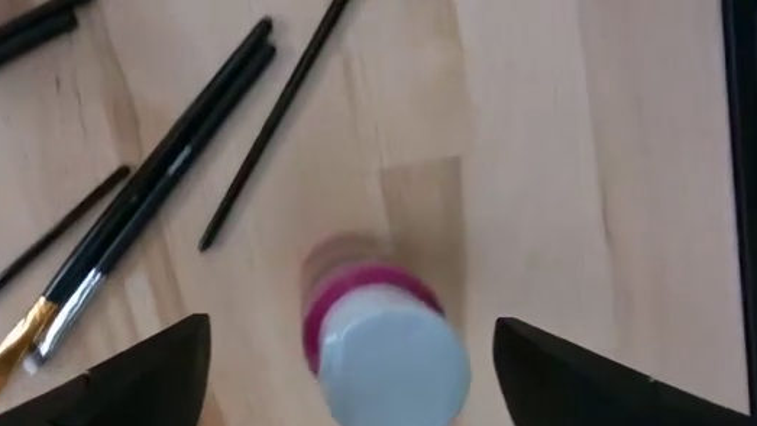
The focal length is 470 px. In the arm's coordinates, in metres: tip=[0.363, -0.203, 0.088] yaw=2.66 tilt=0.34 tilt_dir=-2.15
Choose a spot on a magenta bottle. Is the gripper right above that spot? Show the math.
Magenta bottle: pixel (382, 355)
Where the gripper would land: (354, 346)
Error right in the picture ~ 0.002 m
Error up in the picture ~ 0.003 m
Picture right, in the arm's axes = (cos(yaw), sin(yaw)) = (cos(2.66), sin(2.66)) = (-0.886, 0.463)
Picture up, in the arm's axes = (-sin(yaw), cos(yaw)) = (-0.463, -0.886)
Move = error right * picture right + error up * picture up = 0.002 * (-0.886, 0.463) + 0.003 * (-0.463, -0.886) = (-0.003, -0.002) m
New position = tip + move = (0.363, -0.203) + (-0.003, -0.002) = (0.360, -0.205) m
Length of the move = sqrt((-0.003)**2 + (-0.002)**2) = 0.004 m
Lined up (within 0.02 m)? 0.004 < 0.02, so yes
